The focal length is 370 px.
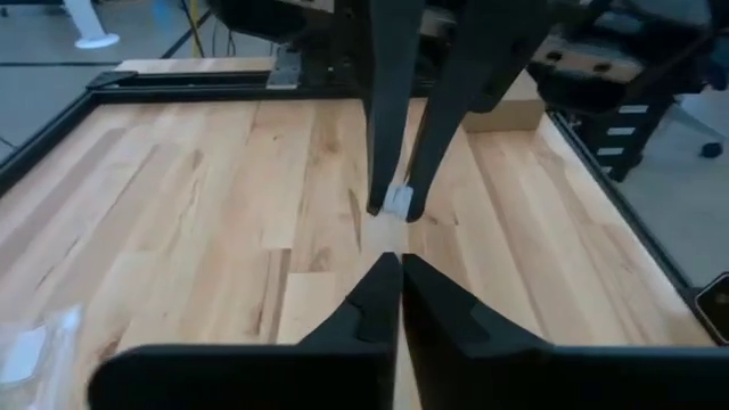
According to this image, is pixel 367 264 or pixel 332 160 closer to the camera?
pixel 367 264

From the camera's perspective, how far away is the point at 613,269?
35.4 centimetres

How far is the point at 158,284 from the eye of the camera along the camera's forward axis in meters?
0.345

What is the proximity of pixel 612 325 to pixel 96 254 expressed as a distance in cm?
49.2

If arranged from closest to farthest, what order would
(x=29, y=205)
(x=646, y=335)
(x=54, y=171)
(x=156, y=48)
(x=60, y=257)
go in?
(x=646, y=335) → (x=60, y=257) → (x=29, y=205) → (x=54, y=171) → (x=156, y=48)

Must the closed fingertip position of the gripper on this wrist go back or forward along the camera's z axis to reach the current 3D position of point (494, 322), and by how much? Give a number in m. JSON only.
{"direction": "back", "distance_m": 0.044}

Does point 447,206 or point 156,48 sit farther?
point 156,48

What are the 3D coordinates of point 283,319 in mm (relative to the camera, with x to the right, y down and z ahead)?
(-73, 96, 319)

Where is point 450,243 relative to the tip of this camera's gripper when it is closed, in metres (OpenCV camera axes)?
(0.075, 0.016, 0.271)

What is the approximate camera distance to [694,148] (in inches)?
67.92

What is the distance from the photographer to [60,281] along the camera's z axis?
348 millimetres

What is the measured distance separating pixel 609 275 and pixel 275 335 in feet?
1.029

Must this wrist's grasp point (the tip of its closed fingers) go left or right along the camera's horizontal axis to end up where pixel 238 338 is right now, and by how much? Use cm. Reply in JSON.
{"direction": "left", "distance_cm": 11.8}

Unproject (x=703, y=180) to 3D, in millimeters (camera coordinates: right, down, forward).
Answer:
(1425, -121, 1552)

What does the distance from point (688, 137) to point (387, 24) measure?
2.304 meters

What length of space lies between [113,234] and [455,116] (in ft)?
1.345

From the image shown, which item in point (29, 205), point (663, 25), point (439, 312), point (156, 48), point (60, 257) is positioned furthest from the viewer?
point (156, 48)

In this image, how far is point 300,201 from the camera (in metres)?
0.430

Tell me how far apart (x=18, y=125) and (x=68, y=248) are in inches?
91.12

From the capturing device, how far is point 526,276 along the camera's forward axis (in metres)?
0.350

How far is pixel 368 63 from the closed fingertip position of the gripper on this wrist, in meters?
0.075

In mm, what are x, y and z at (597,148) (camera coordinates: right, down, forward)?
(418, -110, 667)

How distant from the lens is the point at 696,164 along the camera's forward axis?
1.630 m

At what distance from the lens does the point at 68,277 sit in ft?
1.154

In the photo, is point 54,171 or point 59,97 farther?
point 59,97

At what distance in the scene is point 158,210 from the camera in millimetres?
420

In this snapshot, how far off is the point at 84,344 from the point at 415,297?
34.0cm
